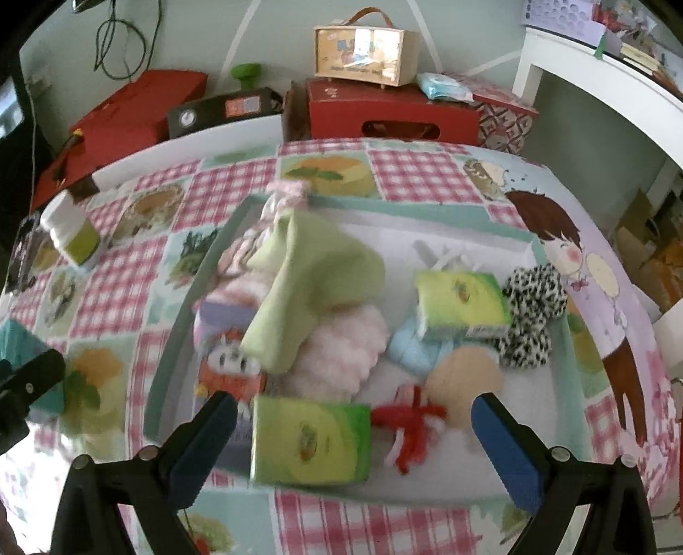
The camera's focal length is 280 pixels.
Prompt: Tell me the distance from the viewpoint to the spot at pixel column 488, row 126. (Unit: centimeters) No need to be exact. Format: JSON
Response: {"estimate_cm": 51}

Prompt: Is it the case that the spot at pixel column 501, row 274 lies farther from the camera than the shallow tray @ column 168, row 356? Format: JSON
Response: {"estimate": true}

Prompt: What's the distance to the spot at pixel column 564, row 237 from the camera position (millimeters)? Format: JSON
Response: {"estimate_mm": 265}

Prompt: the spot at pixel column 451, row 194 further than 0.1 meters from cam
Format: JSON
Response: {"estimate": true}

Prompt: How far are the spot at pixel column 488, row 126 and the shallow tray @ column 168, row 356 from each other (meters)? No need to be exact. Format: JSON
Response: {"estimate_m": 0.69}

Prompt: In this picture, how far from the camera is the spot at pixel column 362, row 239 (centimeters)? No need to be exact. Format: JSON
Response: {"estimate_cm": 25}

